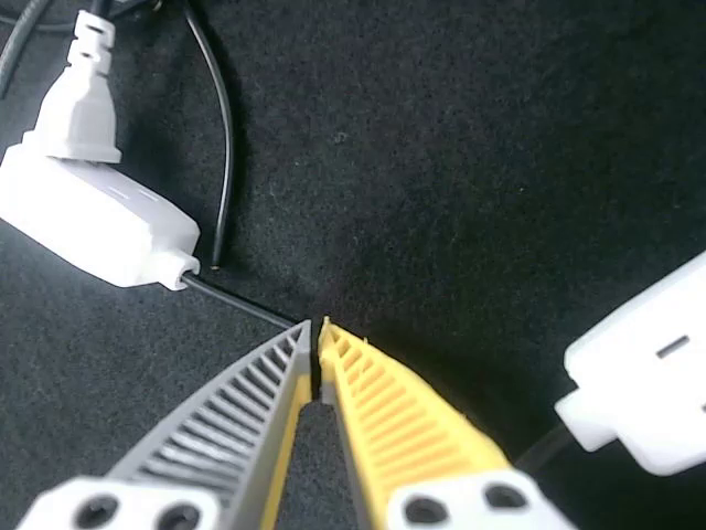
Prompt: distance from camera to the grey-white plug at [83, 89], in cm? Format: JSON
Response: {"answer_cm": 13.6}

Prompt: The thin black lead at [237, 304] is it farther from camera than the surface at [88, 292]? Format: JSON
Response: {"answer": false}

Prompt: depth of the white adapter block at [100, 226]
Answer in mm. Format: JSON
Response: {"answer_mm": 129}

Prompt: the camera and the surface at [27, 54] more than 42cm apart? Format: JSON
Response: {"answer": false}

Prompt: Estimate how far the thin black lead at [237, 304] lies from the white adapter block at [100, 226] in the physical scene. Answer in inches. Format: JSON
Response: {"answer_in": 1.6}

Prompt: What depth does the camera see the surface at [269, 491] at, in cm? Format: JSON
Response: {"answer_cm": 8.9}

